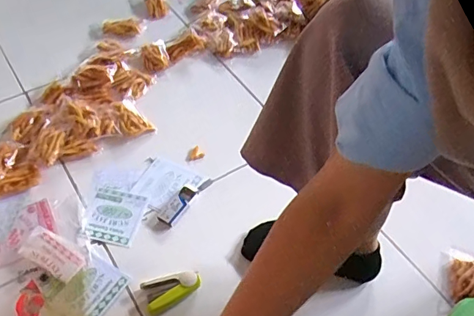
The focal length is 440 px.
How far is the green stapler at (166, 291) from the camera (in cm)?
63.8
